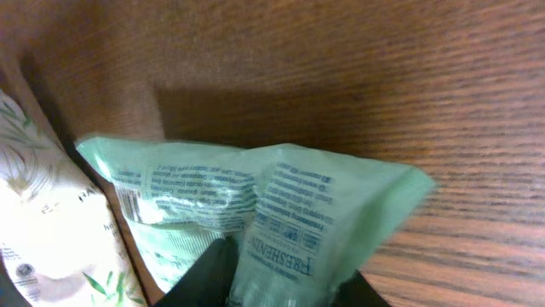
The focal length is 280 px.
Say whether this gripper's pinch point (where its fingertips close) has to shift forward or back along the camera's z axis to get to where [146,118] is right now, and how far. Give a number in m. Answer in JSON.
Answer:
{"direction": "forward", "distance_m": 0.033}

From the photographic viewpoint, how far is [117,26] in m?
0.114

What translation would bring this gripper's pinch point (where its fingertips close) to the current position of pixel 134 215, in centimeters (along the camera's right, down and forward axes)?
(-5.5, -0.9, 1.8)

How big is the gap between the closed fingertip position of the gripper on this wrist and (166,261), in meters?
0.048

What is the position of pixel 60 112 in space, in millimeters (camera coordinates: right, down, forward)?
(-124, -23, 163)

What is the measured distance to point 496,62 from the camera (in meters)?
0.063

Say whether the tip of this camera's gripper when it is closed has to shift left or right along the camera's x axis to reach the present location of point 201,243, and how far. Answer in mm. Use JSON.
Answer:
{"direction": "left", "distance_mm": 24}

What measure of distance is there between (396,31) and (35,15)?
0.170 meters

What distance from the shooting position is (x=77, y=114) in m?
0.155

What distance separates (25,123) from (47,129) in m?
0.026

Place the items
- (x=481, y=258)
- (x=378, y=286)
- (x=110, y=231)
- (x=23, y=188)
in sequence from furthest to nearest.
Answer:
(x=110, y=231), (x=23, y=188), (x=378, y=286), (x=481, y=258)

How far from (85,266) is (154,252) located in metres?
0.089

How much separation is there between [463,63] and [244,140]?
0.232ft

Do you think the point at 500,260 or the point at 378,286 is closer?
the point at 500,260

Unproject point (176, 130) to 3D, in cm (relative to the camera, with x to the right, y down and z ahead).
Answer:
(-4.1, -0.9, 12.2)

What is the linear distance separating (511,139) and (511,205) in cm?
1.8

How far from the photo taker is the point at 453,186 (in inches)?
3.02

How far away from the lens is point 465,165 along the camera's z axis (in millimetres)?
73

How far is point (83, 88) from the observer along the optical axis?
5.61 inches

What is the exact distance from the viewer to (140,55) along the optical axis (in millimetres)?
114

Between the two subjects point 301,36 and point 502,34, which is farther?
point 301,36

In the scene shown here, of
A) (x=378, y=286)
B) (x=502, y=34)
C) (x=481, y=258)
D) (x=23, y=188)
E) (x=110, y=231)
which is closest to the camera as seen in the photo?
(x=502, y=34)

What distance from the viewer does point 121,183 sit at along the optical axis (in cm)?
10.9

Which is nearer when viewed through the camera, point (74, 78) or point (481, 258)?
point (481, 258)

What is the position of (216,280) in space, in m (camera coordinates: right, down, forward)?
(-0.013, 0.032, 0.069)

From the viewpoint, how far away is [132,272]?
0.193 meters

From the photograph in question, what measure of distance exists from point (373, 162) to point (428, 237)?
0.034 meters
